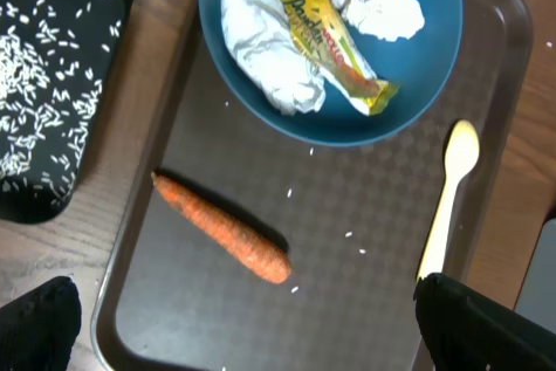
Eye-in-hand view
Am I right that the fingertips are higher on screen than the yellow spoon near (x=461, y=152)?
no
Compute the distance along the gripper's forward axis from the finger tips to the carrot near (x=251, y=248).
15.9 cm
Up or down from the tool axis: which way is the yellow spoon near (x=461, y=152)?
down
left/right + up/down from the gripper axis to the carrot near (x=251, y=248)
right: 0.5 cm, then down: 11.4 cm
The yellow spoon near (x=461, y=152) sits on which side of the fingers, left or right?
right
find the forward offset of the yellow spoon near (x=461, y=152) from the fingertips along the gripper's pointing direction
24.0 cm
